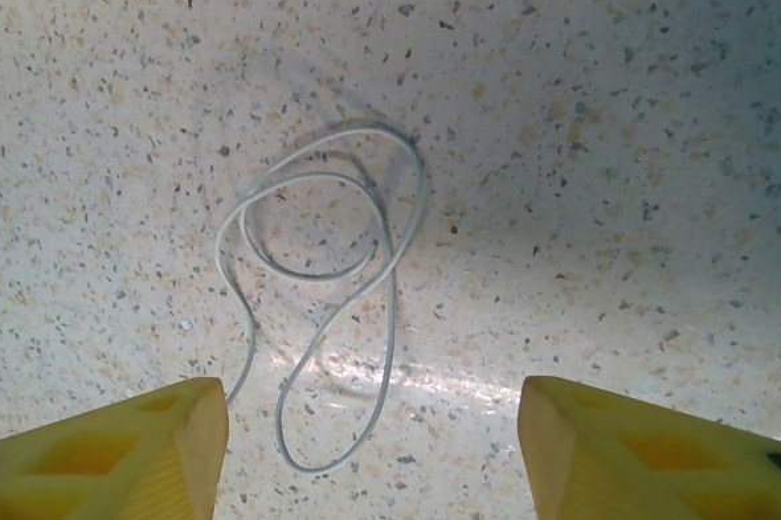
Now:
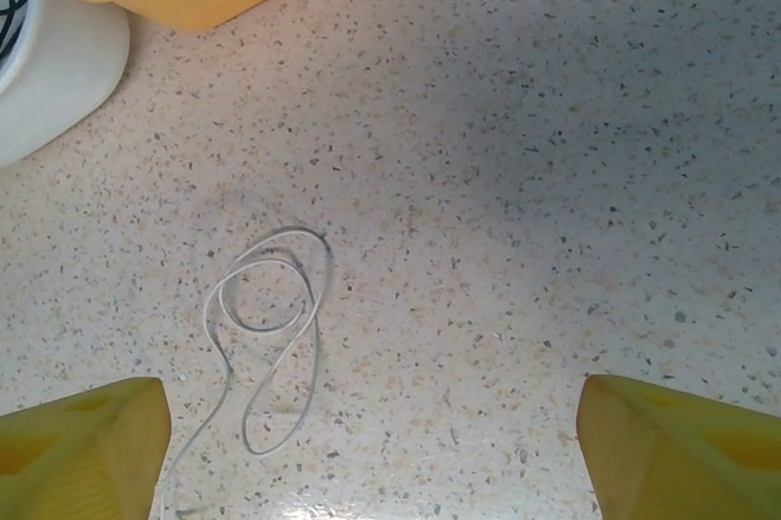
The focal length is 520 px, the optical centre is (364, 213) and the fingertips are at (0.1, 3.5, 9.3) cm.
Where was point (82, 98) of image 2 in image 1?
out of view
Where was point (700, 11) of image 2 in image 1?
out of view
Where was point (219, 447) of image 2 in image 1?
[239, 422]
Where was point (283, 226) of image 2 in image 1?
[346, 119]
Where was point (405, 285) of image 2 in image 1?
[552, 236]
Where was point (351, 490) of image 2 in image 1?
[430, 508]
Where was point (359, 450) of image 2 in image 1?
[447, 460]
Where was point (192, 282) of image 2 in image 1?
[196, 191]
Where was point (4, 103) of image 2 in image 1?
out of view
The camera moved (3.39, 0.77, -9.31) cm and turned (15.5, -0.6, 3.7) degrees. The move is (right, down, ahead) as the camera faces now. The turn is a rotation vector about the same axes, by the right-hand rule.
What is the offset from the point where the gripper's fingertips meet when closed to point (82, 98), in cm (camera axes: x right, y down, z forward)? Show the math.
Same point in image 1: out of view, so can't triangulate
Depth: about 27.0 cm
Right of the camera: about -14.8 cm
Down from the camera: about -6.0 cm
From the fingertips = (right, down, depth) - fingertips = (-14.8, -6.0, 27.0) - (0.1, 3.5, 9.3) = (-14.9, -9.5, 17.7) cm
Would the fingertips close on that exact spot? no
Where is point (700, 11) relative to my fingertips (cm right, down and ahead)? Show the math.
Same point in image 1: out of view, so can't triangulate
Depth: about 19.1 cm
Right of the camera: about 12.5 cm
Down from the camera: about -7.5 cm
From the fingertips = (right, down, depth) - fingertips = (12.5, -7.5, 19.1) - (0.1, 3.5, 9.3) = (12.4, -11.0, 9.8) cm
Would the fingertips close on that exact spot? no
